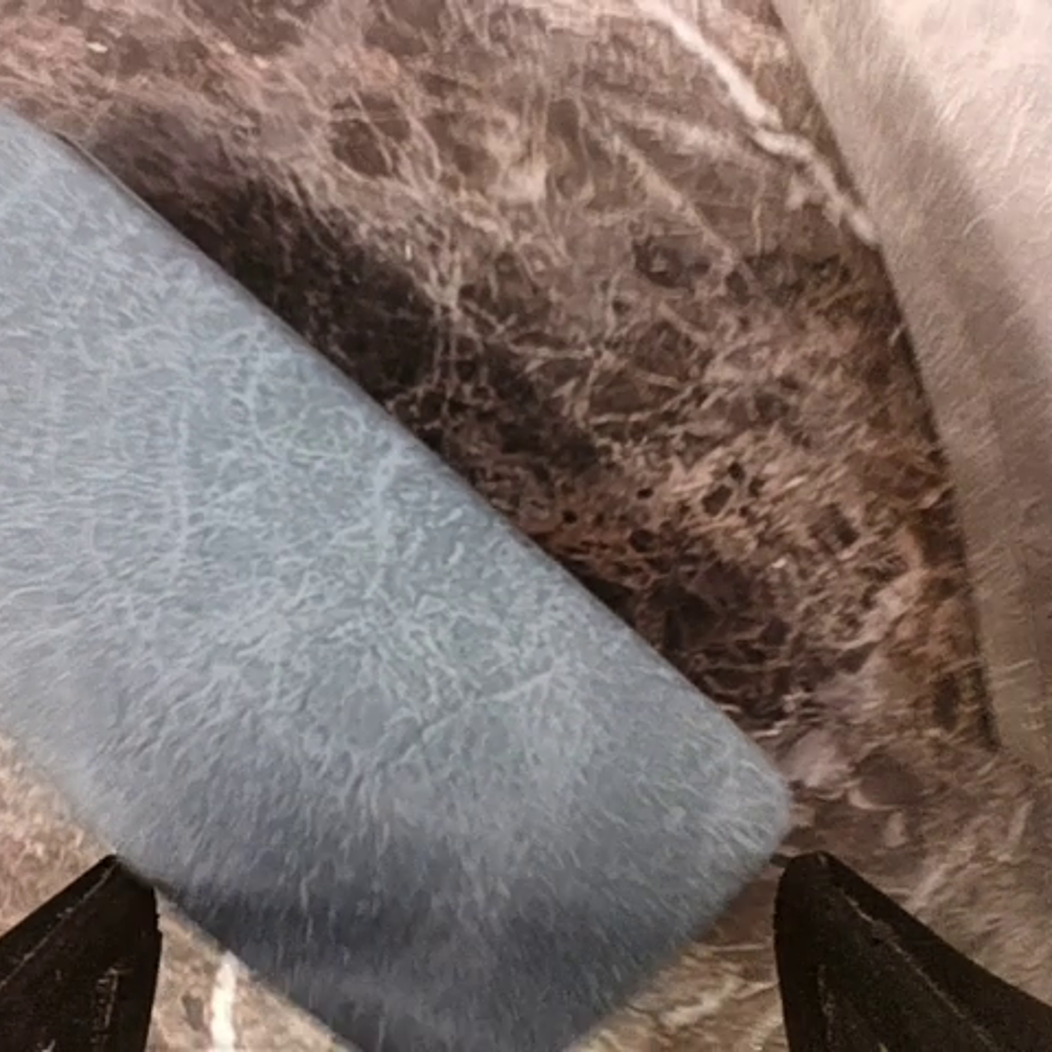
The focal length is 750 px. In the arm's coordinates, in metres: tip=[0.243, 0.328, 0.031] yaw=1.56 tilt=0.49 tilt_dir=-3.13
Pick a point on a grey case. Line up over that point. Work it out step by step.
Grey case: pixel (296, 673)
Spot straight below the gripper: (467, 909)
Offset right in the image ~ -0.019 m
Offset up in the image ~ 0.036 m
Image right, in the arm's axes = (cos(yaw), sin(yaw)) = (cos(1.56), sin(1.56)) = (0.011, 1.000)
Image up, in the arm's axes = (-sin(yaw), cos(yaw)) = (-1.000, 0.011)
Move = offset right * image right + offset up * image up = -0.019 * (0.011, 1.000) + 0.036 * (-1.000, 0.011) = (-0.036, -0.019) m
New position = tip + move = (0.243, 0.328) + (-0.036, -0.019) = (0.207, 0.309) m
Length of the move = sqrt((-0.036)**2 + (-0.019)**2) = 0.041 m
Lined up before moving (within 0.02 m)? 0.041 >= 0.02, so no
